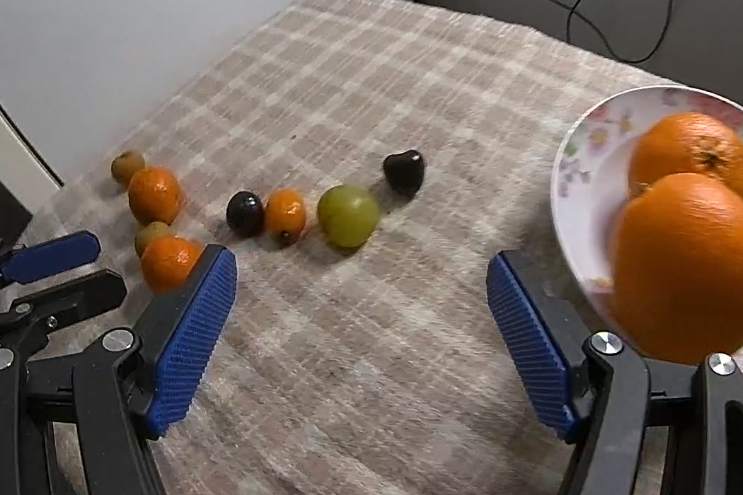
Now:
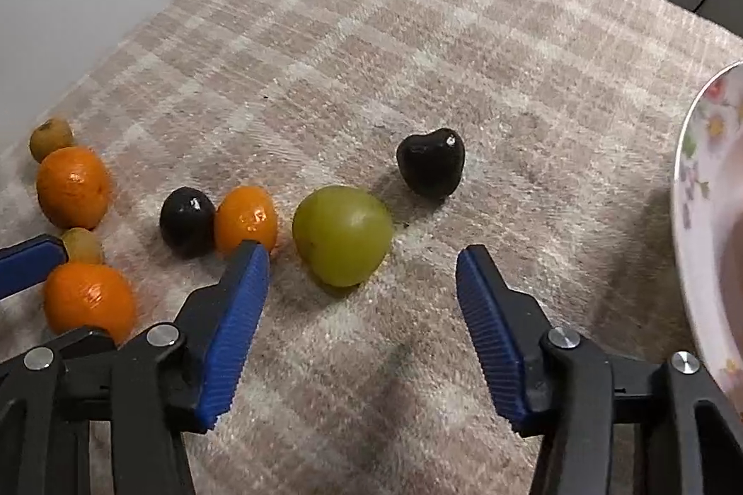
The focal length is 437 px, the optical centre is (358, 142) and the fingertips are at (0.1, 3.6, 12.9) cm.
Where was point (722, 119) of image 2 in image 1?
[605, 131]
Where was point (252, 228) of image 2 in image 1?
[290, 213]
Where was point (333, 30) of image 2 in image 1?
[340, 90]
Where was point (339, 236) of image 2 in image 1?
[343, 213]
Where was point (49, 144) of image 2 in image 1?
[132, 167]
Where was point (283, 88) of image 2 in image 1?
[306, 130]
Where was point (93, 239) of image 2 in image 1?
[169, 231]
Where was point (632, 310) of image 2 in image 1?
[540, 258]
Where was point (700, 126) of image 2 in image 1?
[583, 136]
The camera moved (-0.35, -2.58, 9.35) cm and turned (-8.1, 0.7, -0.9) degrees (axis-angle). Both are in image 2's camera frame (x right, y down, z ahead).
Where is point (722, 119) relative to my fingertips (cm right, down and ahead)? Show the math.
Same point in image 1: (605, 131)
Lens distortion: too large to triangulate
Depth ≈ 12.5 cm
Right of the camera ≈ 14.1 cm
Down from the camera ≈ -0.9 cm
Offset = (right, down, depth) − fingertips = (14.1, -0.9, 12.5) − (0.1, 3.6, 12.9) = (14.0, -4.5, -0.4) cm
If I closed now, would that point be between the fingertips? no
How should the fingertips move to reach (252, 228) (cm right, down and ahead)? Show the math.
Same point in image 1: (290, 213)
Lens distortion: small
Without the rotation = (290, 213) rotated by (8.1, -0.7, 0.9) degrees = (285, 150)
Disparity in y = 150 − 228 = -78 px
Pixels from centre = 150 − 142 = 8 px
Depth = (focal length × move down − pixels from centre × move ahead) ÷ disparity = (437 × (-2.58) − 8 × 9.35) ÷ (-78) = (-1127.46 − 74.8) ÷ (-78) = -1202.26 ÷ (-78) = 15.4 cm
Right of the camera ≈ -3.9 cm
Down from the camera ≈ 3.2 cm
Offset = (right, down, depth) − fingertips = (-3.9, 3.2, 15.4) − (0.1, 3.6, 12.9) = (-4.0, -0.4, 2.5) cm
If I closed now, would that point be between the fingertips? no
